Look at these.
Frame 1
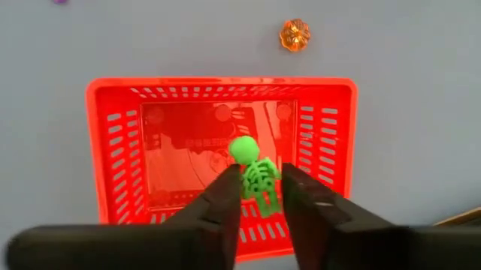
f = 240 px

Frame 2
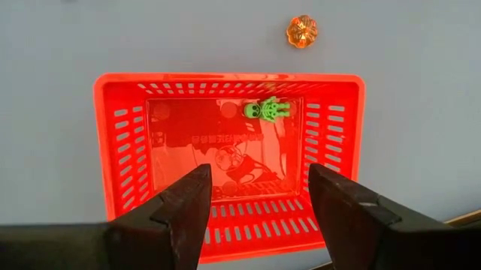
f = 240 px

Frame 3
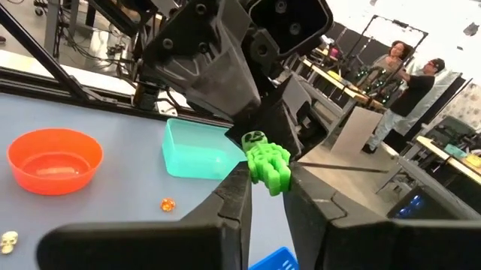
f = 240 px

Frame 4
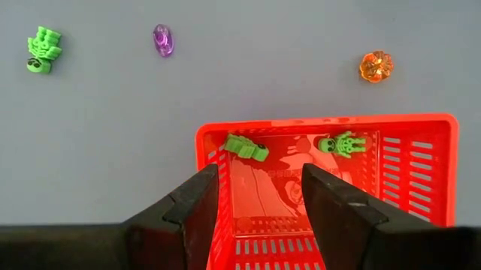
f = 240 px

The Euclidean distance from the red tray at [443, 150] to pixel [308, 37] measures 12.1 cm.
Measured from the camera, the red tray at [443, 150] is 14.5 cm away.
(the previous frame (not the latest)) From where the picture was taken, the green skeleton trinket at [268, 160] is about 10.6 cm away.
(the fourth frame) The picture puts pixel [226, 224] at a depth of 18.8 cm.
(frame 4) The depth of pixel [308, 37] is 19.4 cm.
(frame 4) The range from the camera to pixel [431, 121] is 14.0 cm.
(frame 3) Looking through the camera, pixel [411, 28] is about 284.8 cm away.
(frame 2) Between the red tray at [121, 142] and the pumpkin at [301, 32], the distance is 15.0 cm.
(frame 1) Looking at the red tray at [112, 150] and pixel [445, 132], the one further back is pixel [445, 132].
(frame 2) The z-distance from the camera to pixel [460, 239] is 4.3 cm.
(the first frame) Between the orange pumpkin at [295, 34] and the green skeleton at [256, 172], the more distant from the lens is the orange pumpkin.
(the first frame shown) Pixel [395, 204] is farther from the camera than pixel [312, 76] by 3.7 cm.
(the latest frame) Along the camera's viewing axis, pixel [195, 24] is 19.3 cm out.
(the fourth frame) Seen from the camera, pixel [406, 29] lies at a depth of 19.3 cm.
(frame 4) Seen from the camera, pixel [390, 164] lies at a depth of 18.6 cm.
